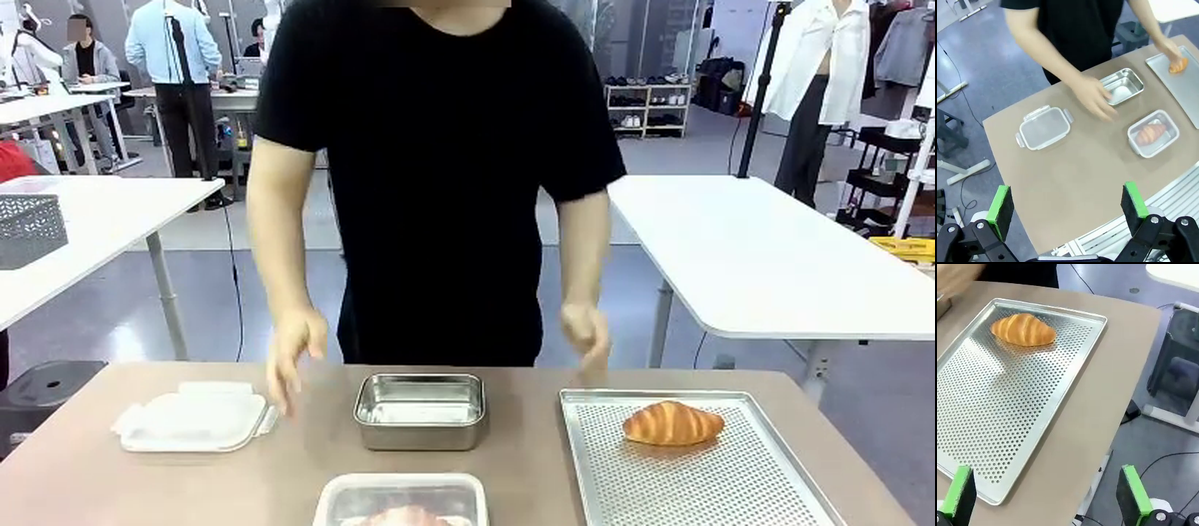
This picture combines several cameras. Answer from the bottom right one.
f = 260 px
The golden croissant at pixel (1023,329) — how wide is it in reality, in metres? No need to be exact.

around 0.07 metres

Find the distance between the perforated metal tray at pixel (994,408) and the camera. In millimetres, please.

around 441 millimetres

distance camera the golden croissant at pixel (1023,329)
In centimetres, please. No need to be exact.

around 48 centimetres

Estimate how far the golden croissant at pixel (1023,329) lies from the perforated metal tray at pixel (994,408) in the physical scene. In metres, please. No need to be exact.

around 0.16 metres

